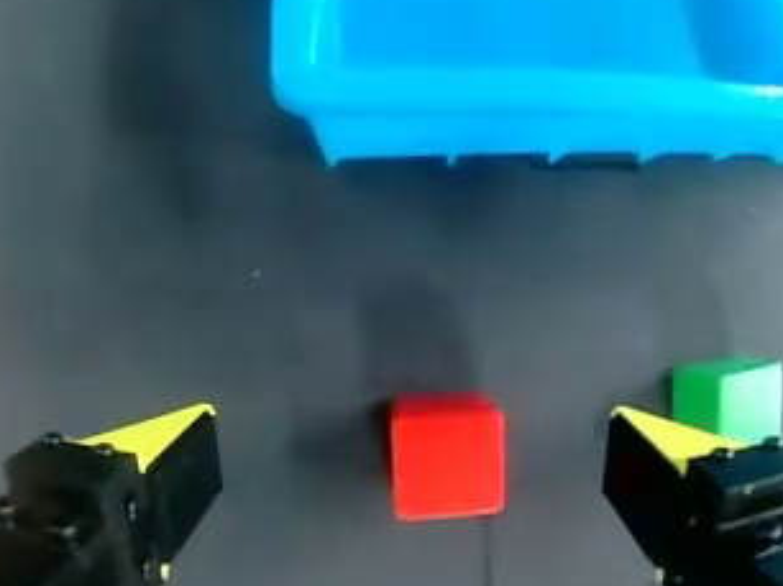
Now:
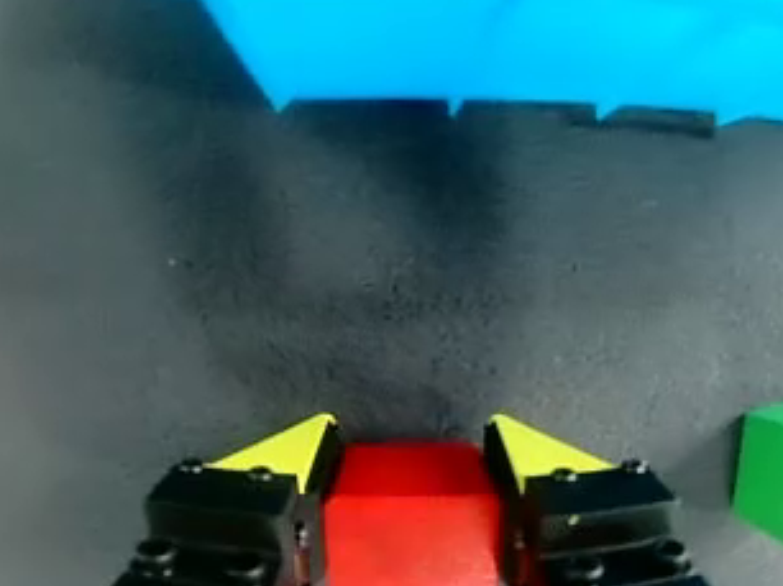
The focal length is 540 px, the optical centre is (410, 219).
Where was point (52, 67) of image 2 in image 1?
[145, 128]
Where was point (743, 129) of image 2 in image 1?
[660, 162]
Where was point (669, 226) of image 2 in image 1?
[604, 235]
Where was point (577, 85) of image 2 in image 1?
[533, 143]
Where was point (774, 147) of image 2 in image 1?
[686, 172]
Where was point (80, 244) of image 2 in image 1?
[182, 262]
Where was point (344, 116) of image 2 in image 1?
[375, 167]
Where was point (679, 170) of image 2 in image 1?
[611, 194]
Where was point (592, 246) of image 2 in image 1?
[549, 251]
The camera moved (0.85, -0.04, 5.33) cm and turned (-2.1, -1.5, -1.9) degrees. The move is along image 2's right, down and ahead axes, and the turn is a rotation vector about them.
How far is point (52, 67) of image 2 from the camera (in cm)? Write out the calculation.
Same point in image 1: (145, 128)
Lens distortion: too large to triangulate
Estimated depth ~ 11.3 cm
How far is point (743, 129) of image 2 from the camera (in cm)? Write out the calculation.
Same point in image 1: (660, 162)
Lens distortion: too large to triangulate
Estimated depth ~ 12.0 cm
